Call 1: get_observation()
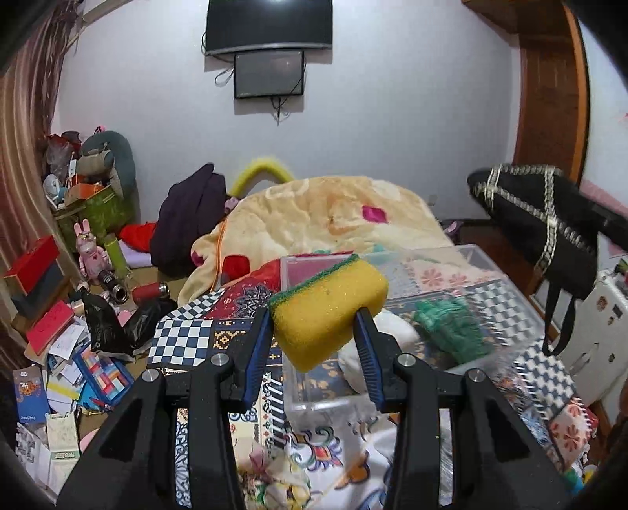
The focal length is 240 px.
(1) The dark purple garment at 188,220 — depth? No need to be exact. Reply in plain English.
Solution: In this image, the depth of the dark purple garment at 188,220 is roughly 69cm.
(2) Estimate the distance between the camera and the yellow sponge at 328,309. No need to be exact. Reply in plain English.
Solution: The yellow sponge at 328,309 appears at a camera distance of 11cm.
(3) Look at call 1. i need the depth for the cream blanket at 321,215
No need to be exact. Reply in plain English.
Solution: The cream blanket at 321,215 sits 74cm from the camera.
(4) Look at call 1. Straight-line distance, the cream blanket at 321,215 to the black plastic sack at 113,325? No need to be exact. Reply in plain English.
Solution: The Euclidean distance from the cream blanket at 321,215 to the black plastic sack at 113,325 measures 68cm.
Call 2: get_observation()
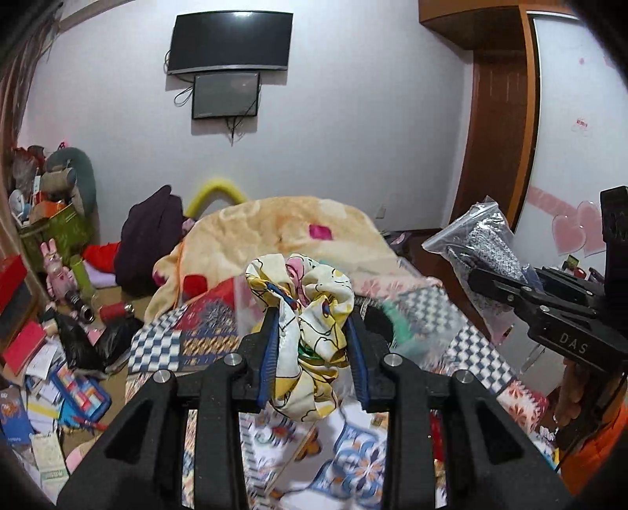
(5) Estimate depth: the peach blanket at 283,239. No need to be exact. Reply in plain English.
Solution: Seen from the camera, the peach blanket at 283,239 lies at a depth of 78cm.
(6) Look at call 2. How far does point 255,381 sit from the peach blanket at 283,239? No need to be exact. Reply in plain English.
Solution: Point 255,381 lies at a distance from the peach blanket at 283,239 of about 72cm.
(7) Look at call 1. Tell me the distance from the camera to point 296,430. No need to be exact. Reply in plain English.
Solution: The distance from the camera to point 296,430 is 16cm.
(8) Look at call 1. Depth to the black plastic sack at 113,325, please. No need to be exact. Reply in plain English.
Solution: The camera sees the black plastic sack at 113,325 at a depth of 43cm.
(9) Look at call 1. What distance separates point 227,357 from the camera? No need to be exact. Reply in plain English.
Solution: In camera coordinates, point 227,357 has a depth of 8cm.
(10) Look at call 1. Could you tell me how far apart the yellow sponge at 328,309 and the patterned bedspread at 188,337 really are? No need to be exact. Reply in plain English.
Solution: distance from the yellow sponge at 328,309 to the patterned bedspread at 188,337 is roughly 23cm
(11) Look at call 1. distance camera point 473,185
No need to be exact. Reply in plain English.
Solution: The depth of point 473,185 is 13cm.
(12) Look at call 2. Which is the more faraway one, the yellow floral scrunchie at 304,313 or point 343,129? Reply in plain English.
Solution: Of the yellow floral scrunchie at 304,313 and point 343,129, the more remote from the camera is point 343,129.
